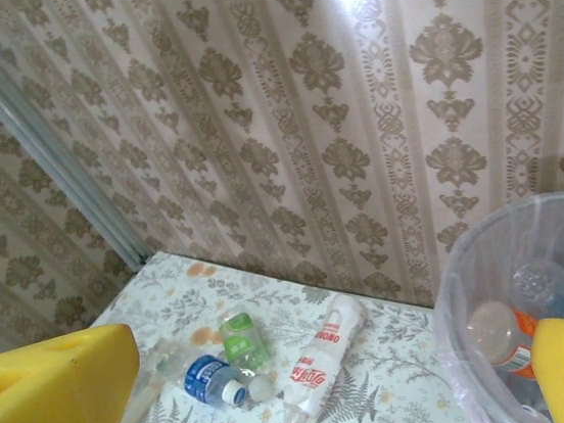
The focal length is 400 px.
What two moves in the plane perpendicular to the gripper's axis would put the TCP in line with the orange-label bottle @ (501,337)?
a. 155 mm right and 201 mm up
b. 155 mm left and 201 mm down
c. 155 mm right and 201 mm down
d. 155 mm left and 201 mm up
c
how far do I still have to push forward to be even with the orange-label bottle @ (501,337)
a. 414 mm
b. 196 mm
b
